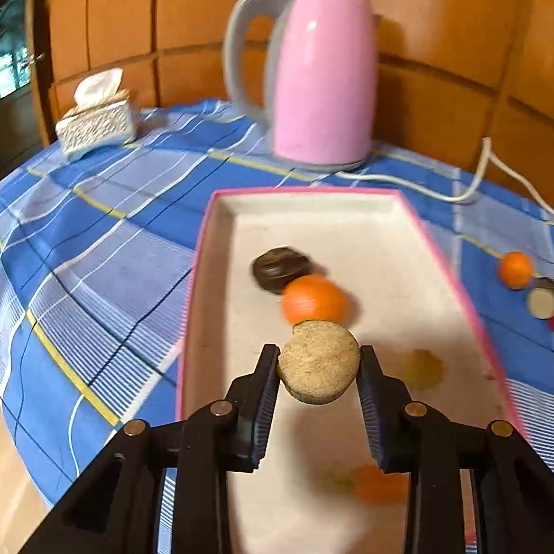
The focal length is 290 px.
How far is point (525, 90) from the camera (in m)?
0.305
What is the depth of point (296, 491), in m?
0.122
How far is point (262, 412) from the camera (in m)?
0.079
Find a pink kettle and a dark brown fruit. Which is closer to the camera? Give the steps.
Pink kettle: pixel (319, 77), depth ~ 26.5 cm
Dark brown fruit: pixel (280, 265), depth ~ 19.7 cm
Comparison: 19.7 < 26.5
Answer: dark brown fruit
